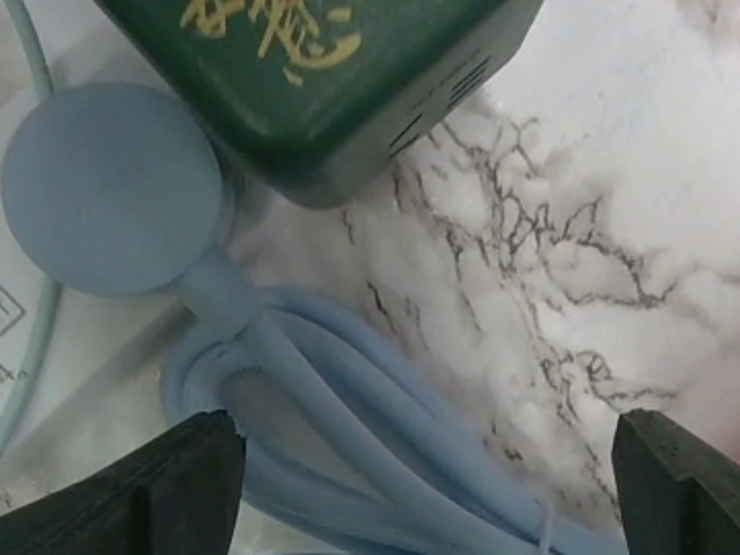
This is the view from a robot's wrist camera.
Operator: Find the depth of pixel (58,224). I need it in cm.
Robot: 14.2cm.
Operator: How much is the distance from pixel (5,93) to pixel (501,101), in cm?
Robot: 11.2cm.
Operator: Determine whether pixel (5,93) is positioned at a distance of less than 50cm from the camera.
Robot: Yes.
